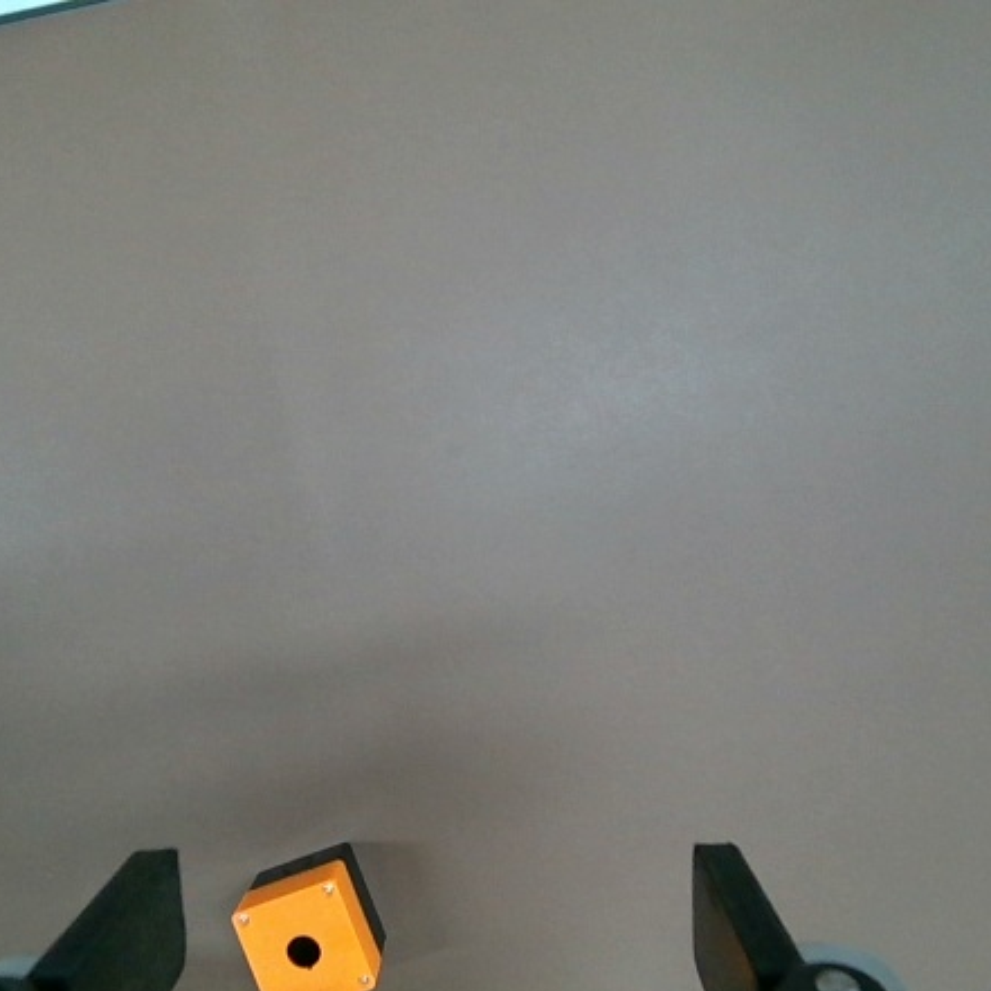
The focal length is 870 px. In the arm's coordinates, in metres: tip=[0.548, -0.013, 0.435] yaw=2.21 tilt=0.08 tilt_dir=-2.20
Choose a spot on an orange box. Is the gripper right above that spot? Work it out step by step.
Orange box: pixel (308, 935)
Spot straight below the gripper: (488, 601)
Gap right in the image ~ -0.117 m
Gap up in the image ~ -0.206 m
Image right, in the arm's axes = (cos(yaw), sin(yaw)) = (cos(2.21), sin(2.21)) = (-0.597, 0.803)
Image up, in the arm's axes = (-sin(yaw), cos(yaw)) = (-0.803, -0.597)
Move = gap right * image right + gap up * image up = -0.117 * (-0.597, 0.803) + (-0.206) * (-0.803, -0.597) = (0.235, 0.029) m
Target = tip + move = (0.548, -0.013) + (0.235, 0.029) = (0.783, 0.016) m
Length of the move = sqrt(0.235**2 + 0.029**2) = 0.237 m
Lined up (within 0.02 m)? 0.237 >= 0.02, so no
